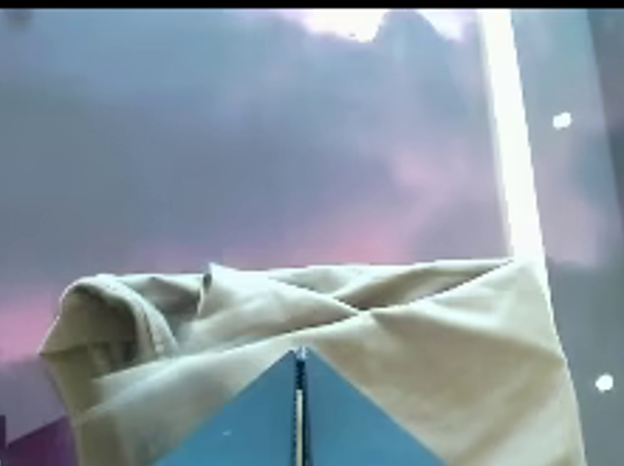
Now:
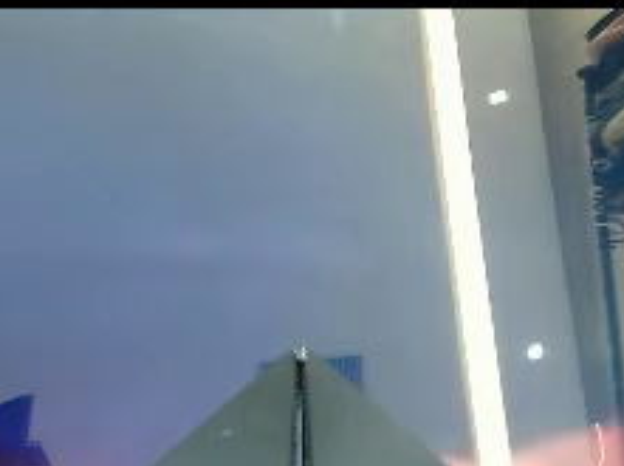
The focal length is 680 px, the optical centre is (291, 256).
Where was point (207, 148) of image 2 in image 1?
[270, 182]
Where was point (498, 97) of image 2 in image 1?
[562, 120]
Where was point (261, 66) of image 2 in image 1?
[322, 100]
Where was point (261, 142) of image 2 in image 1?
[323, 175]
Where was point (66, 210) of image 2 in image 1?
[133, 244]
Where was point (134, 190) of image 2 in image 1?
[198, 224]
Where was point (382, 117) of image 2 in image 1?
[445, 147]
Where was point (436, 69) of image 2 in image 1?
[500, 97]
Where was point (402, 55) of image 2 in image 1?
[465, 84]
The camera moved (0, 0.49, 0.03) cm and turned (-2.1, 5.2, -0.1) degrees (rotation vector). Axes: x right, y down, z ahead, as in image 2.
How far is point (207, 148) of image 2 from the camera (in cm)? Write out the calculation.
Same point in image 1: (270, 182)
Lens distortion: small
Without the rotation = (270, 182) rotated by (2.1, -5.2, 0.1) degrees = (208, 156)
Disparity in y = 156 - 148 = 8 px, too small to triangulate
Depth: about 43.0 cm
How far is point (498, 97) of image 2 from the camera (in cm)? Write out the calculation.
Same point in image 1: (562, 120)
Lens distortion: small
Without the rotation = (562, 120) rotated by (2.1, -5.2, 0.1) degrees = (495, 99)
Disparity in x = 495 - 498 = -3 px, too small to triangulate
Depth: about 55.6 cm
